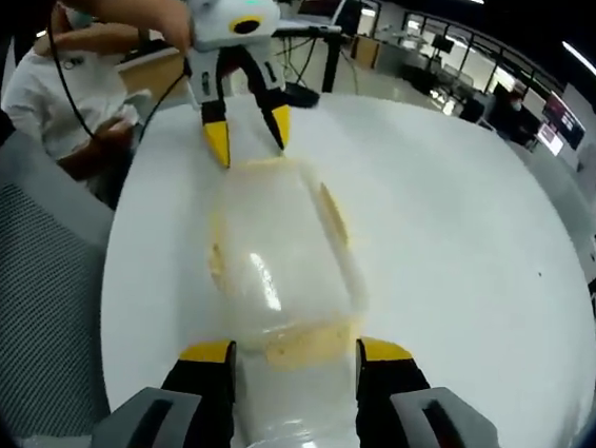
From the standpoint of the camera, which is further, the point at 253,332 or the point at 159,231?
the point at 159,231

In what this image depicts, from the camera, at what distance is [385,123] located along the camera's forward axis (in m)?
0.371

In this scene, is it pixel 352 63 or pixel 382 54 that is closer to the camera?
pixel 382 54

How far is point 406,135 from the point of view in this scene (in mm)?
358

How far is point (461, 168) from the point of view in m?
0.330

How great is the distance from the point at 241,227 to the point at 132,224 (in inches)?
4.79

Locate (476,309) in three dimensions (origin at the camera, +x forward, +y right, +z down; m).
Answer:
(0.169, 0.193, 0.088)

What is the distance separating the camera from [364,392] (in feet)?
0.217

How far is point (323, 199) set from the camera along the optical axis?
0.750 feet

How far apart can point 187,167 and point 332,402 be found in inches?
10.96

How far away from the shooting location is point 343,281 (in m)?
0.177

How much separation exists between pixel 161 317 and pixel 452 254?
11.52 inches

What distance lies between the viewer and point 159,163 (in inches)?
9.51

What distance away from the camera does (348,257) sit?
0.192 meters

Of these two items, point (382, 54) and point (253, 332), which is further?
point (382, 54)

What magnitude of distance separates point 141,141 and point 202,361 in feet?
1.122

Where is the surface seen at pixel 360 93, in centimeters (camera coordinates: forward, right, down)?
(249.1, 82.4, -172.1)

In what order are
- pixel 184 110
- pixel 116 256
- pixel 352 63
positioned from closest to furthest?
pixel 116 256 → pixel 184 110 → pixel 352 63

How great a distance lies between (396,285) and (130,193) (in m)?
0.302

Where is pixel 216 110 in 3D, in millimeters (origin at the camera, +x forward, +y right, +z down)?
(186, -78, -111)

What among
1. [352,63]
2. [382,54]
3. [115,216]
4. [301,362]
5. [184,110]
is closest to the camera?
[301,362]

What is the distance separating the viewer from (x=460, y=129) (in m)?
0.487

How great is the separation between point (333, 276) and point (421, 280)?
3.54 inches
